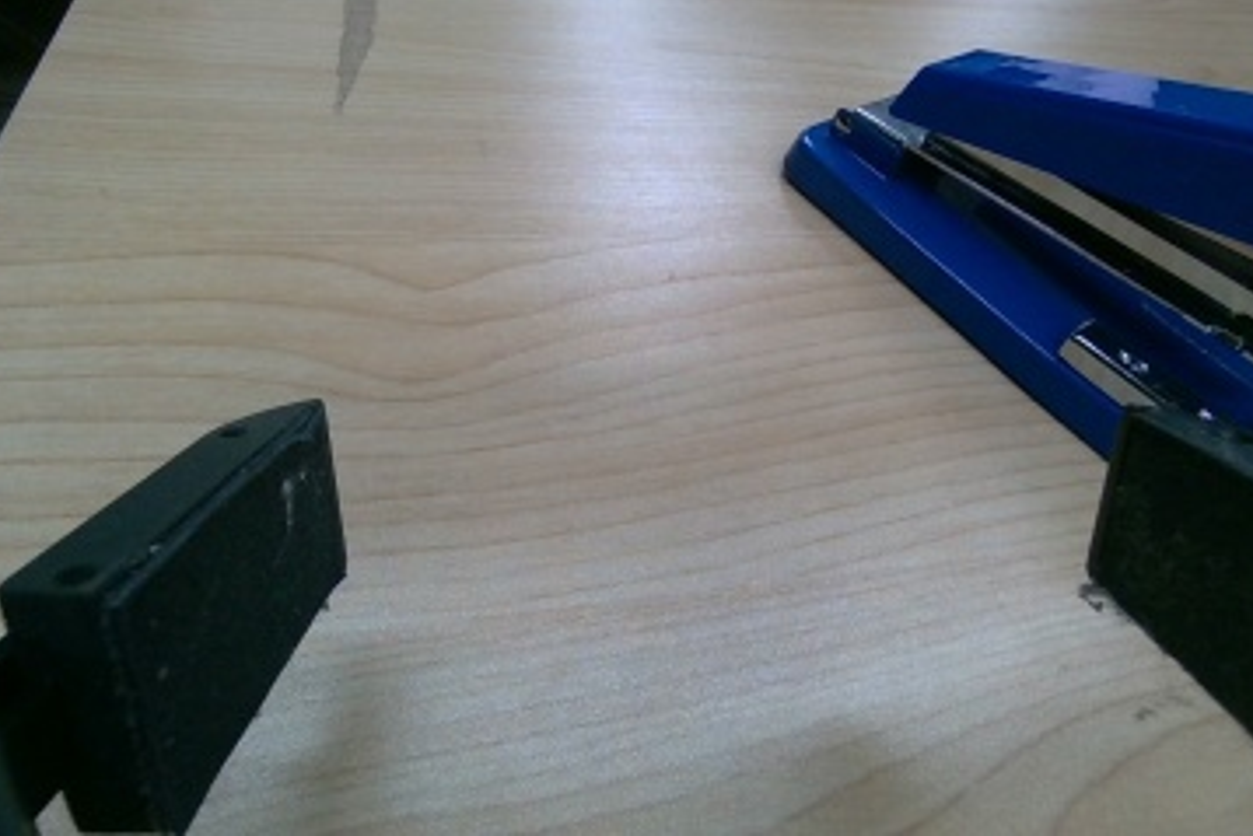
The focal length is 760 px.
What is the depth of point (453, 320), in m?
0.151
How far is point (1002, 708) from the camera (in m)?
0.118
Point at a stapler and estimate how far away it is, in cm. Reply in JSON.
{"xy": [1125, 215], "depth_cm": 15.8}
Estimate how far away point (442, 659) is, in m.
0.110
